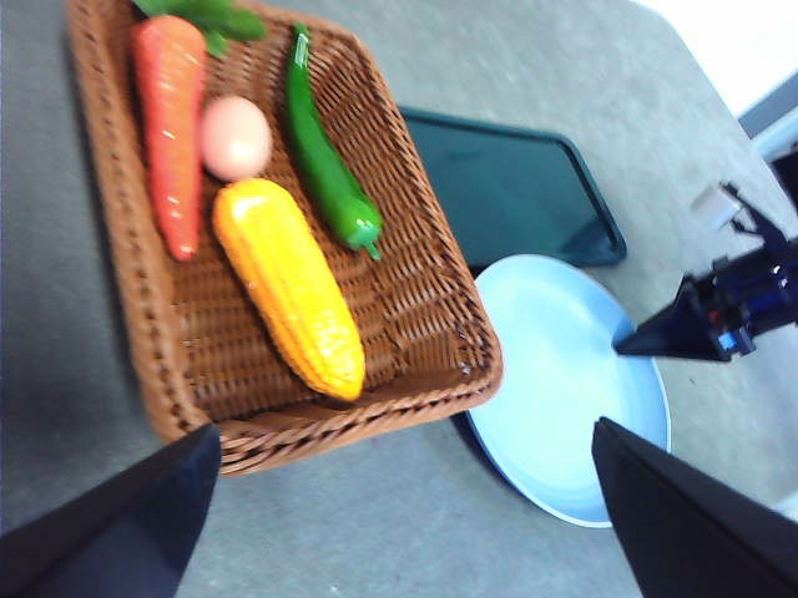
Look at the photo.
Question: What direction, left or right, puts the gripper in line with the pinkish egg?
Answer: Left.

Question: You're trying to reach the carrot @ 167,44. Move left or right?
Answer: Left.

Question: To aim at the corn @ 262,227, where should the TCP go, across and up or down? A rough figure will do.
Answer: 8cm to the left and 0cm up.

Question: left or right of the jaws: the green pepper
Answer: Left.

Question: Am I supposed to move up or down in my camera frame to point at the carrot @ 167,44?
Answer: Up.

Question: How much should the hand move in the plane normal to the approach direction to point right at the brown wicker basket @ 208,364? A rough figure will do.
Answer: 11cm to the left and 7cm down.

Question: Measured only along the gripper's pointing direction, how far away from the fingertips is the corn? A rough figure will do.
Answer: Roughly 20cm.

